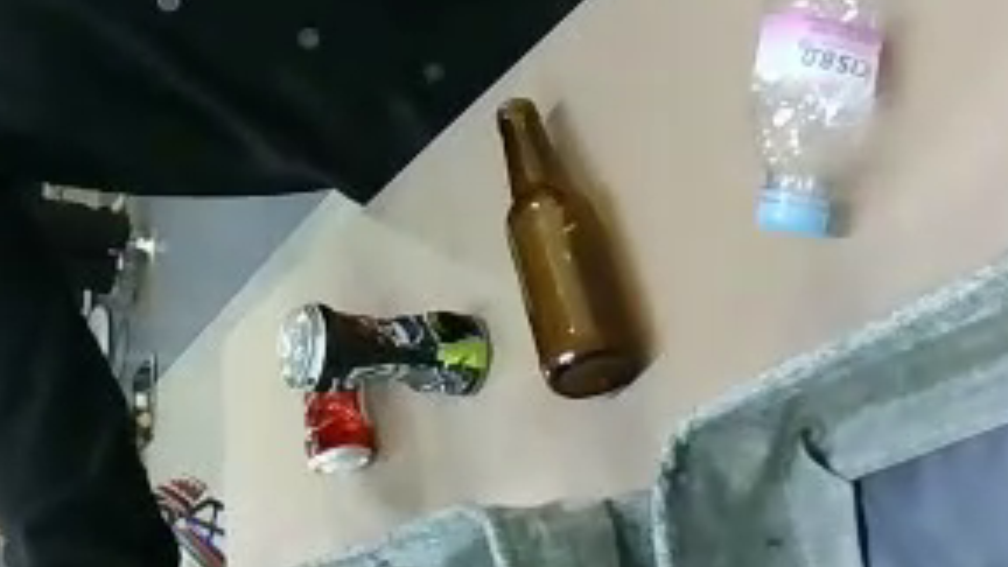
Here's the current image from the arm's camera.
Prompt: If the camera had to face away from the red can at column 337, row 432, which way would it rotate, left or right?
Response: right

Prompt: Copying the photo's arrangement of the dark can at column 362, row 344 and the brown bottle at column 572, row 292 onto a shelf, which side would the brown bottle at column 572, row 292 occupy, left or right?
Response: right

Prompt: If a spotlight sweeping sideways lit the brown bottle at column 572, row 292 first and then the red can at column 337, row 432, which way was it moving, left or right?
Response: left

